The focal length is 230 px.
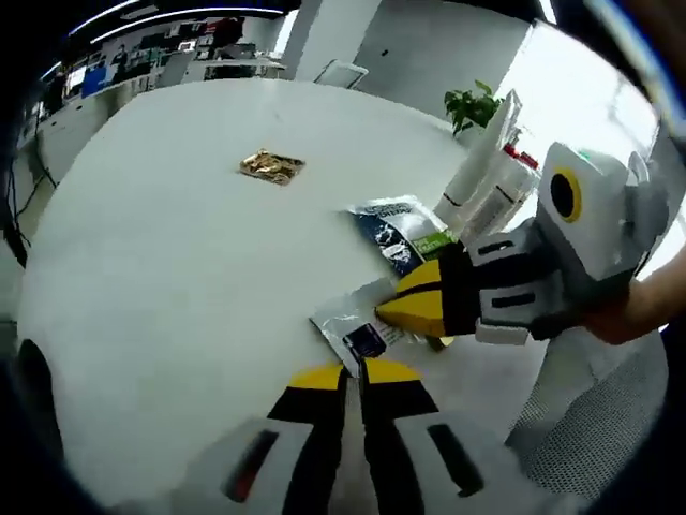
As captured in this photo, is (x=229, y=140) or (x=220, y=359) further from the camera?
(x=229, y=140)

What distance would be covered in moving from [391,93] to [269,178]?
326.2 cm

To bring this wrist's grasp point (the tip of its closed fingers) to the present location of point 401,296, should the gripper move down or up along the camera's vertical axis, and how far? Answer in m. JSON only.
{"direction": "up", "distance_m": 0.024}

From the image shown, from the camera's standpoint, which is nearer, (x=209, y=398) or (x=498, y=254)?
(x=209, y=398)

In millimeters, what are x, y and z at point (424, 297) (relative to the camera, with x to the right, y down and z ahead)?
(47, 25, 131)

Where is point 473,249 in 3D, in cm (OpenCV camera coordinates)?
(8.7, -0.5, 14.0)

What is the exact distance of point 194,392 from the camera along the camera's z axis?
8.7 cm

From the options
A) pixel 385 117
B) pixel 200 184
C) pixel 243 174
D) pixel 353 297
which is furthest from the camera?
pixel 385 117

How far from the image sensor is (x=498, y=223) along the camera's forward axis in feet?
0.71

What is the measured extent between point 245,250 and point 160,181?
151mm

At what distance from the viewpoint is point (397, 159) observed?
0.37 m

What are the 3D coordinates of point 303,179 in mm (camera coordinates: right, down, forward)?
(-49, -86, 240)

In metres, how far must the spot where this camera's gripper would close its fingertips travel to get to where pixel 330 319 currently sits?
0.02

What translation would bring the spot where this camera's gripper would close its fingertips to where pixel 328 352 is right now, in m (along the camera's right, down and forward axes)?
(-0.009, 0.008, 0.005)

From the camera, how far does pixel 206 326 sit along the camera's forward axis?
11.4cm

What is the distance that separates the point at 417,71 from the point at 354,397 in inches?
130.80

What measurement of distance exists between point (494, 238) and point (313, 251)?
0.14 metres

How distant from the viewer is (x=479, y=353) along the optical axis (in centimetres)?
15.4

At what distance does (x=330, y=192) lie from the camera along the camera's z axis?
23.7 cm

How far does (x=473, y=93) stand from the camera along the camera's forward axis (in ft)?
5.78

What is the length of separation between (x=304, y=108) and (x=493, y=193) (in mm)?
450

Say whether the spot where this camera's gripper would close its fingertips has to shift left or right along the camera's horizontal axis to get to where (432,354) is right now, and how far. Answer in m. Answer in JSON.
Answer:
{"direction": "right", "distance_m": 0.063}

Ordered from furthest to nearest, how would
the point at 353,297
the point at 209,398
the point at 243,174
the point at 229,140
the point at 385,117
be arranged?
the point at 385,117 > the point at 229,140 > the point at 243,174 > the point at 353,297 > the point at 209,398

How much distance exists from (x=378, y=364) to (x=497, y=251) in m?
0.10

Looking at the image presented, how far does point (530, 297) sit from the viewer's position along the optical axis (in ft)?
0.31

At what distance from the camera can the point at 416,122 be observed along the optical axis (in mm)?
744
